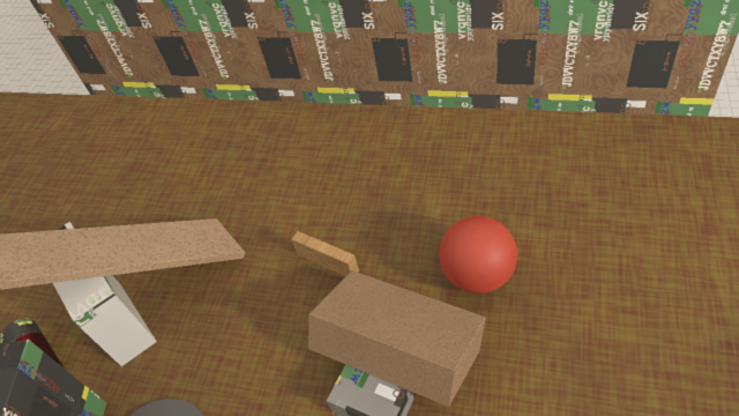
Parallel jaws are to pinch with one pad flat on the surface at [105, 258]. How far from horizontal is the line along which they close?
approx. 51°
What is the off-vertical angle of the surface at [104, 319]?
approx. 0°
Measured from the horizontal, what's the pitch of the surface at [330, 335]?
approx. 65°
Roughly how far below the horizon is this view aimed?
approx. 51°
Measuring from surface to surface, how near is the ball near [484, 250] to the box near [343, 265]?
approx. 0.08 m
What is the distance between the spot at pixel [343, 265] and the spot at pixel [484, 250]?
approx. 0.13 m
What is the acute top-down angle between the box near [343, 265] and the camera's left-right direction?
approx. 31°
